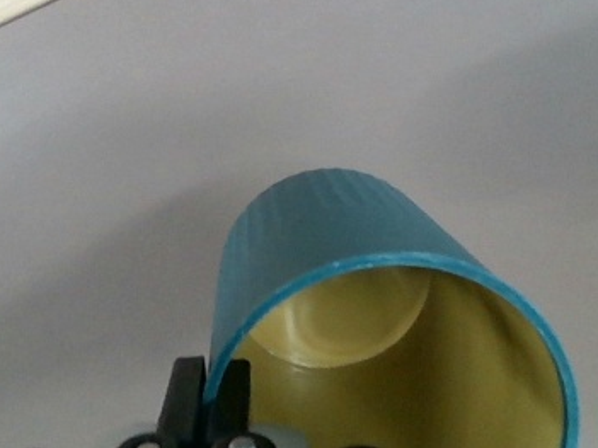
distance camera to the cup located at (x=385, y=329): 22.9cm
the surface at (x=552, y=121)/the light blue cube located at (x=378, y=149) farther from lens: not in frame
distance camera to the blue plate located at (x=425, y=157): not in this picture
